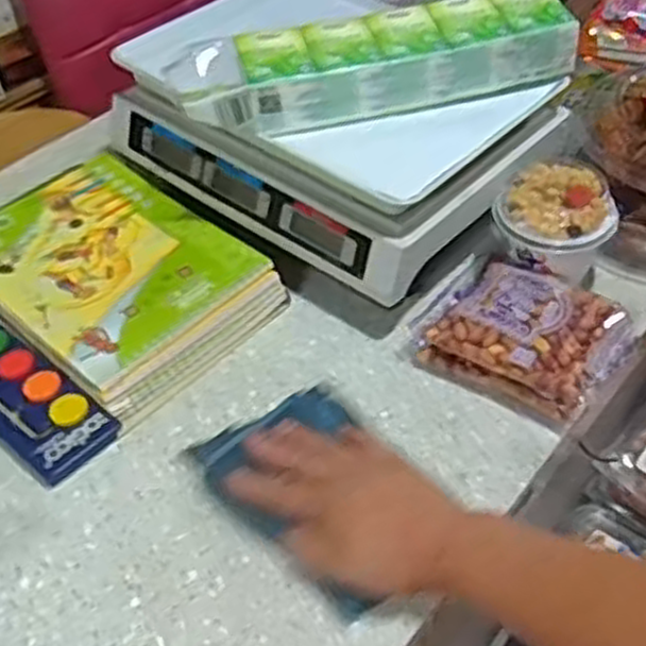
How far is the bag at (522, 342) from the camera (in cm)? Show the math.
Edges: (441, 298), (606, 375)
True span: about 13.7 cm
Span in pixels = sqrt((606 - 441)^2 + (375 - 298)^2) = 182 px
Focal length: about 840 px
Depth = focal length * true span / span in pixels = 840 * 13.7 / 182 = 63.2 cm
